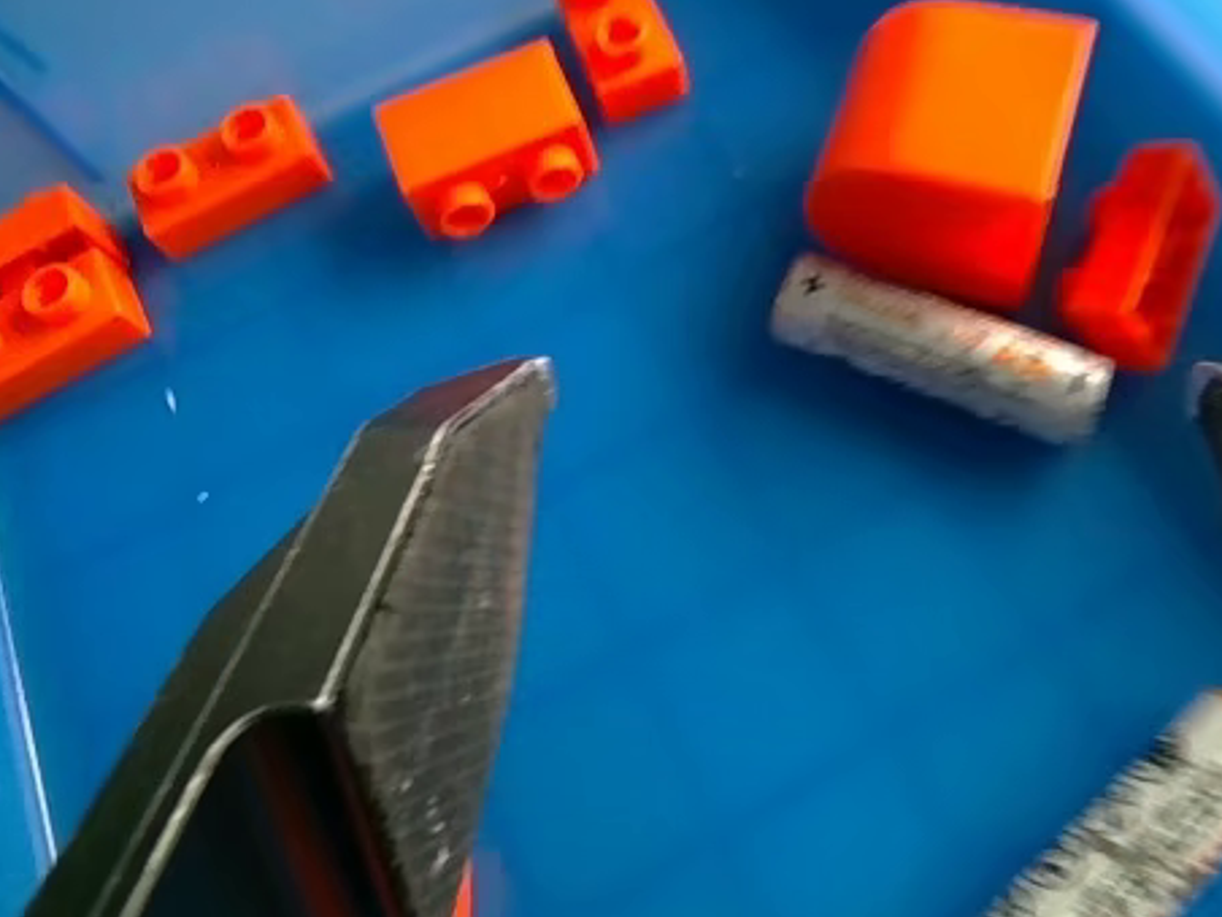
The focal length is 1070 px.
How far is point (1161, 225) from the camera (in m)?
0.161
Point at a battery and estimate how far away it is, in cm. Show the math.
Location: (1025, 380)
Edge pixels: (779, 290), (1101, 408)
Size in the image = √((1101 − 779)² + (408 − 290)²) = 343 px
Physical size ≈ 5.0 cm
Depth = focal length × physical size ÷ size in the image = 1070 × 5.0 ÷ 343 = 15.6 cm
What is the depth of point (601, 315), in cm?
18.0
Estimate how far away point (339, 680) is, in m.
0.058
